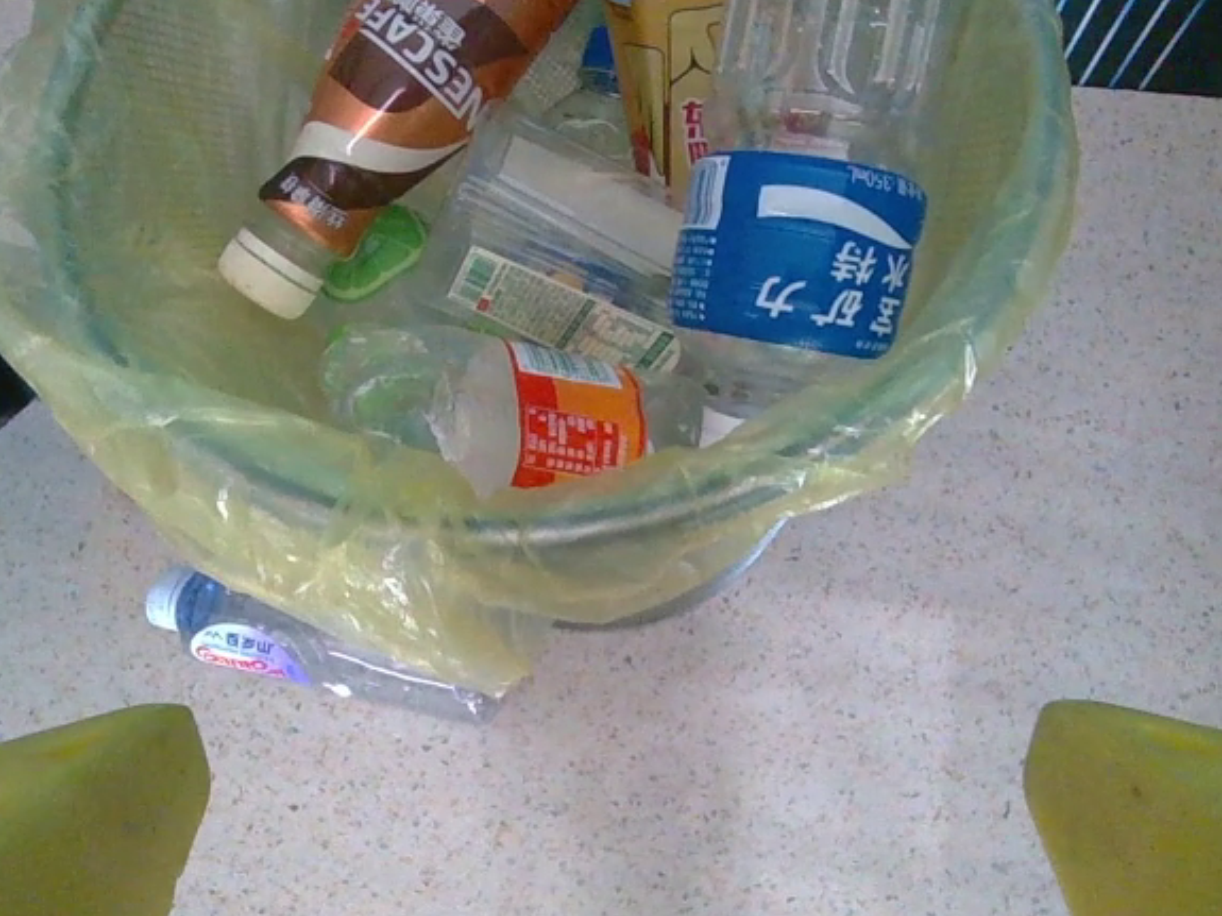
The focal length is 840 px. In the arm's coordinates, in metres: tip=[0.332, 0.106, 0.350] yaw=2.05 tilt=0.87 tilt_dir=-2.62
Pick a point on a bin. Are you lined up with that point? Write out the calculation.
Bin: at (45, 321)
Going straight down, the gripper lands at: (649, 787)
Error right in the image ≈ -0.121 m
Error up in the image ≈ 0.088 m
Image right, in the arm's axes = (cos(yaw), sin(yaw)) = (cos(2.05), sin(2.05)) = (-0.461, 0.887)
Image up, in the arm's axes = (-sin(yaw), cos(yaw)) = (-0.887, -0.461)
Move = error right · image right + error up · image up = -0.121 · (-0.461, 0.887) + 0.088 · (-0.887, -0.461) = (-0.022, -0.148) m
New position = tip + move = (0.332, 0.106) + (-0.022, -0.148) = (0.310, -0.042) m
Distance to move = √((-0.022)² + (-0.148)²) = 0.150 m
Lined up (within 0.02 m)? 0.150 ≥ 0.02, so no
